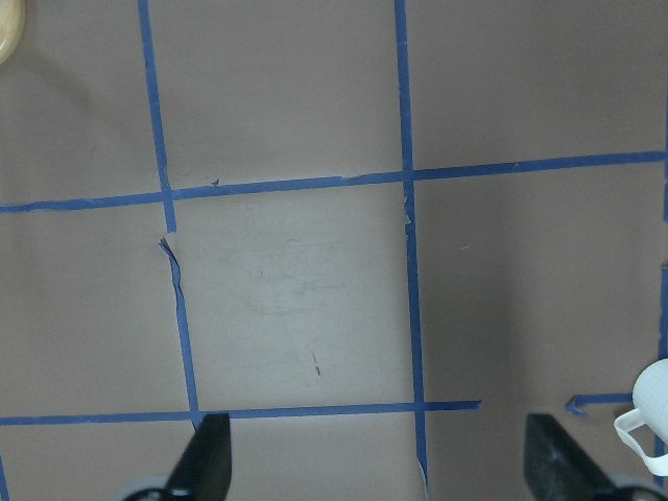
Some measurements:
### If you stretched a string from the point at column 354, row 167 straight to the point at column 483, row 370, how long would it be, in inches? Digits only.
9.5

### The point at column 17, row 256 is less than 10 in from camera, true?
No.

### How far is the point at column 570, row 154 to the point at column 154, row 421, in inches? Digits only.
19.9

### Tell me the distance from the viewpoint to the point at column 483, row 370. (Unit: inches) Digits only.
19.4

